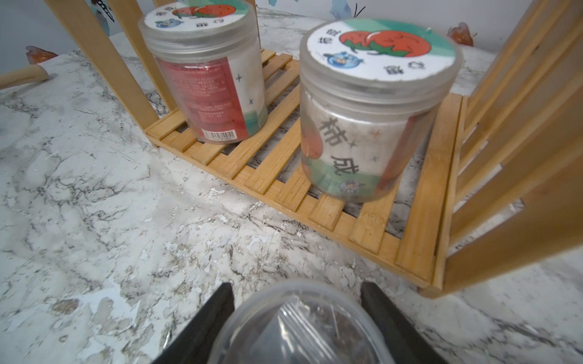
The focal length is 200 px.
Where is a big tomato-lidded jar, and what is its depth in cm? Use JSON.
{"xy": [201, 39], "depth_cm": 13.2}
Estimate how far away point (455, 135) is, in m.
0.20
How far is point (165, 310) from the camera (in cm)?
13.7
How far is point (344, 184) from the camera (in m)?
0.14
